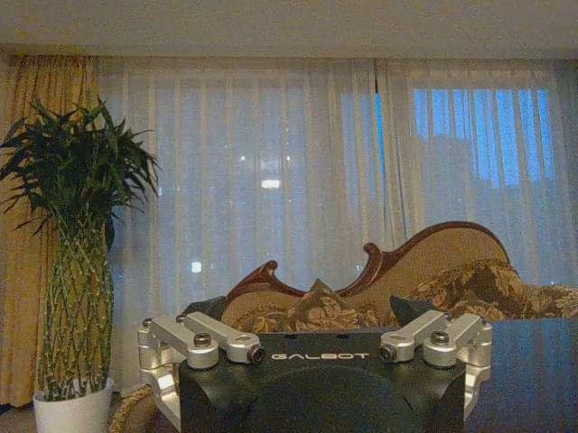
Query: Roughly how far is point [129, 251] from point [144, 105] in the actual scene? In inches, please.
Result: 41.8 in.
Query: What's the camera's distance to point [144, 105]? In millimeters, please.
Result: 2593 mm.
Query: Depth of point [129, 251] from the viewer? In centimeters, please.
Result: 249.7 cm.
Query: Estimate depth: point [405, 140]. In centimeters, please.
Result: 277.3 cm.
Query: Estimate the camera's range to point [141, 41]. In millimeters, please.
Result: 2263 mm.
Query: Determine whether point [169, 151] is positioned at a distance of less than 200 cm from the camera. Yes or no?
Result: No.
